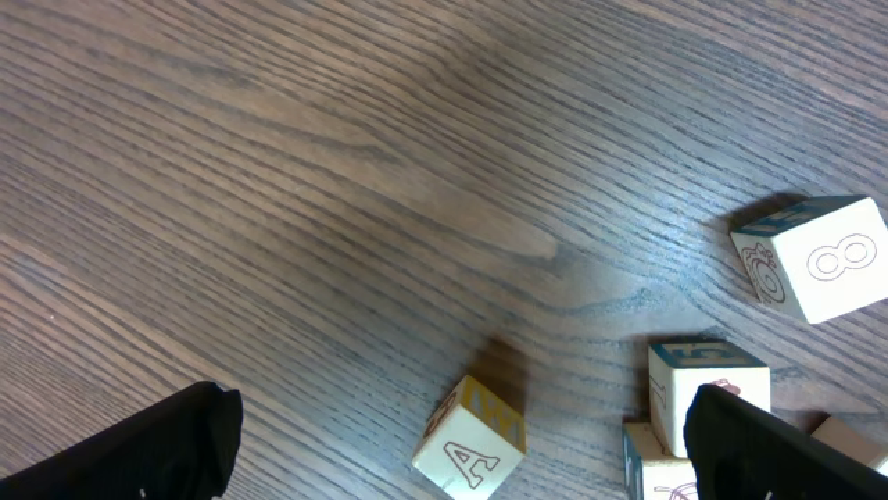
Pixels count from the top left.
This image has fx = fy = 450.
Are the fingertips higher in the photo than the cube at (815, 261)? no
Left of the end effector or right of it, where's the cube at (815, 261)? right
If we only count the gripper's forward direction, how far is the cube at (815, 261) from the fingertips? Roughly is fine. about 0.05 m
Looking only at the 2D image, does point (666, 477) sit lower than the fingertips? yes
